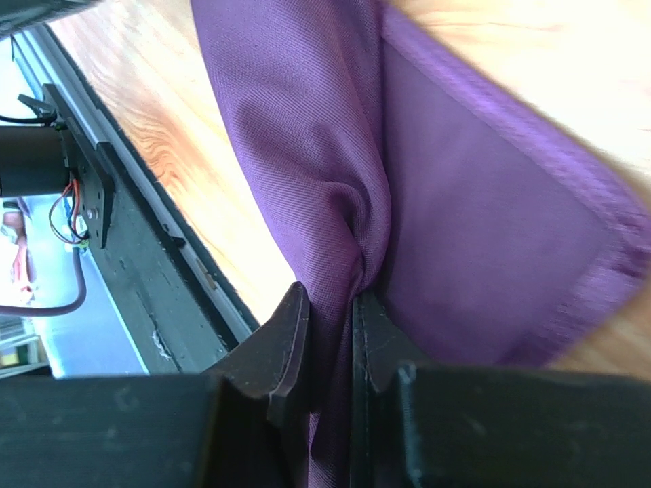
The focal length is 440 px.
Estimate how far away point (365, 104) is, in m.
0.137
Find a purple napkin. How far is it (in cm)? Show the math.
Location: (434, 200)
Edges: (276, 241), (597, 161)
Size in pixels = √((597 - 276)² + (241 - 161)²) = 331 px
Actual size ≈ 8.8 cm
Distance = focal length · actual size / size in pixels = 440 · 8.8 / 331 = 11.7 cm
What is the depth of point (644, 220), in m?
0.093
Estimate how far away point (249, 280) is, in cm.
22.2
